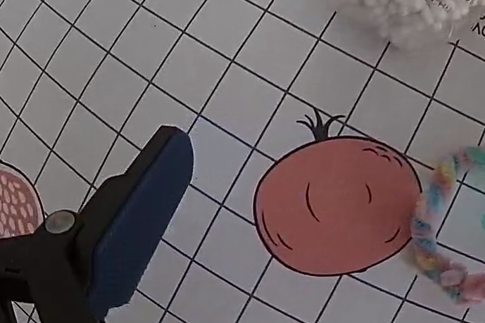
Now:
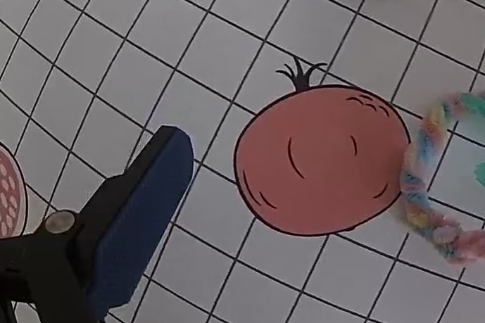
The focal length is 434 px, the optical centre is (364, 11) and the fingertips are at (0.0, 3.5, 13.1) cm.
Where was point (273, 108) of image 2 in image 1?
[293, 156]
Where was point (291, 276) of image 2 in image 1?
[304, 312]
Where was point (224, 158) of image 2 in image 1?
[244, 201]
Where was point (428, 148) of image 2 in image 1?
[438, 198]
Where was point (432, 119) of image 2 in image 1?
[443, 171]
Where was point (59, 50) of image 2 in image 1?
[83, 88]
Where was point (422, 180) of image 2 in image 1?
[431, 227]
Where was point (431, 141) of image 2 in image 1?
[441, 190]
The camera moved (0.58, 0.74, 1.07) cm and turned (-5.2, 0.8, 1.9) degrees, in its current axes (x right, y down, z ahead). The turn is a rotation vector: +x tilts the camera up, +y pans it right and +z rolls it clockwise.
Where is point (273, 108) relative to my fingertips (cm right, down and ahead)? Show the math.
Same point in image 1: (293, 156)
Lens distortion: small
Corrected for the turn = (293, 156) rotated by (5.2, -0.8, -1.9) degrees = (293, 116)
Parallax in x = 293 - 273 = 20 px
Pixels from centre = 293 - 364 = -71 px
Depth = (focal length * move right - pixels from centre * move ahead) / parallax = (434 * 0.58 - (-71) * 1.07) / 20 = (251.72 - (-75.97)) / 20 = 327.69 / 20 = 16.4 cm
Right of the camera ≈ -3.6 cm
Down from the camera ≈ 3.8 cm
Offset = (right, down, depth) - fingertips = (-3.6, 3.8, 16.4) - (0.0, 3.5, 13.1) = (-3.6, 0.3, 3.3) cm
Would the fingertips close on that exact spot? no
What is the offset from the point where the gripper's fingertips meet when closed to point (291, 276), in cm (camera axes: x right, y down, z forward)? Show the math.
Same point in image 1: (304, 312)
Lens distortion: too large to triangulate
Depth ≈ 14.7 cm
Right of the camera ≈ -2.9 cm
Down from the camera ≈ 10.5 cm
Offset = (right, down, depth) - fingertips = (-2.9, 10.5, 14.7) - (0.0, 3.5, 13.1) = (-2.9, 7.0, 1.6) cm
Would the fingertips close on that exact spot? no
